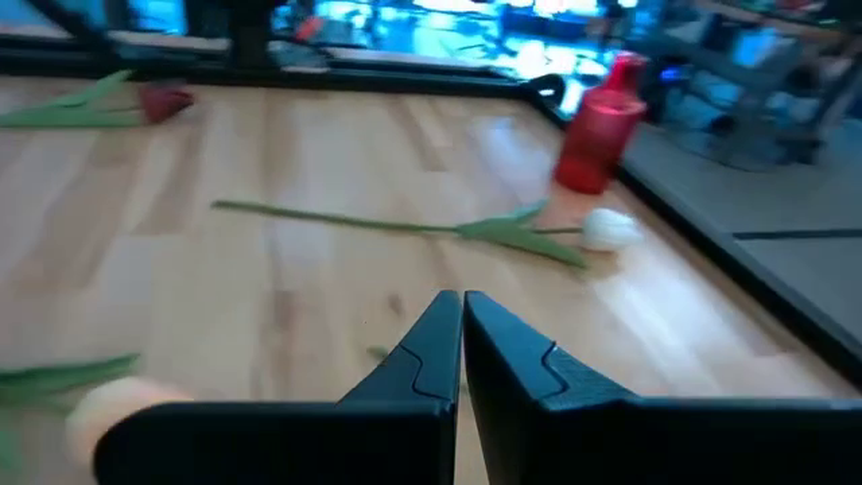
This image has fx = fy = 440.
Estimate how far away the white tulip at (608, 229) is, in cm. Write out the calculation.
Physical span ≈ 4.6 cm
Edge pixels: (582, 227), (640, 233)
Apparent span = sqrt((640 - 582)^2 + (233 - 227)^2) = 58 px
Depth = focal length * physical span / apparent span = 440 * 4.6 / 58 = 34.9 cm
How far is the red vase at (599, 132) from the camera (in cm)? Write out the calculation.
Physical span ≈ 12.7 cm
Edge pixels: (572, 189), (636, 56)
Apparent span = sqrt((636 - 572)^2 + (189 - 56)^2) = 148 px
Depth = focal length * physical span / apparent span = 440 * 12.7 / 148 = 37.8 cm
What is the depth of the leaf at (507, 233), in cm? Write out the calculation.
Physical span ≈ 9.1 cm
Edge pixels: (466, 223), (580, 253)
Apparent span = sqrt((580 - 466)^2 + (253 - 223)^2) = 118 px
Depth = focal length * physical span / apparent span = 440 * 9.1 / 118 = 33.9 cm
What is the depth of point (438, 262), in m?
0.315
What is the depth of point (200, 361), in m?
0.223
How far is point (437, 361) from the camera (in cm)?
6.8
